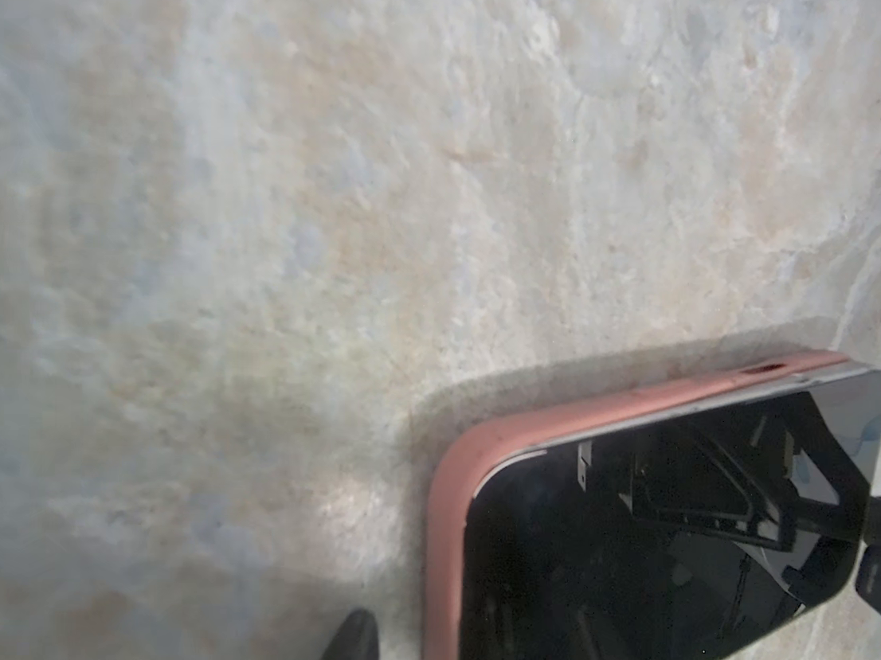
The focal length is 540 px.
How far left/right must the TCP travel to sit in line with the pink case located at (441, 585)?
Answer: Left: 0.005 m
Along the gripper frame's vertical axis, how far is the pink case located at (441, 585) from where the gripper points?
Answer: Up: 0.008 m
